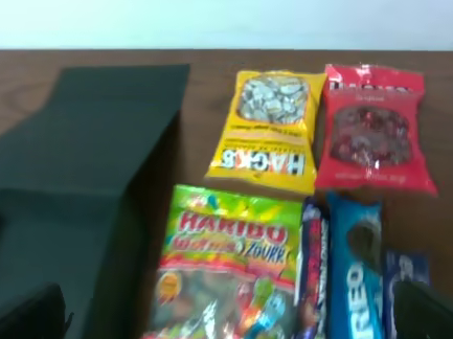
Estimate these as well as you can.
Question: In image terms, is the blue Oreo pack at pixel (356,285) left of the end effector?
Answer: No

Question: Please estimate the fingertips' distance from the Haribo bag at pixel (222,279). Reply in plain English.
Answer: 22.0 cm.

Question: What lateral offset do the fingertips have to make up to be aligned with the dark bar at pixel (313,279)? Reply in plain English.
Answer: From here, 7.6 cm to the right.

Question: How much more forward travel do the fingers need to be level with the dark bar at pixel (313,279)? Reply in plain English.
Answer: 16.0 cm or so.

